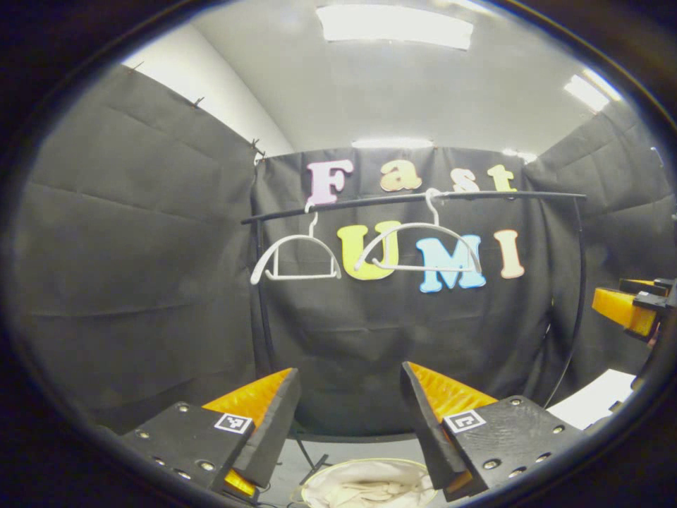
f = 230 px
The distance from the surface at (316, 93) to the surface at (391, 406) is 350.8cm.
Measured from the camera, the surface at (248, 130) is 183.9cm away.
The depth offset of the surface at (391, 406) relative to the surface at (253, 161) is -41.0cm.
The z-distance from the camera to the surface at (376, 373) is 95.1cm.
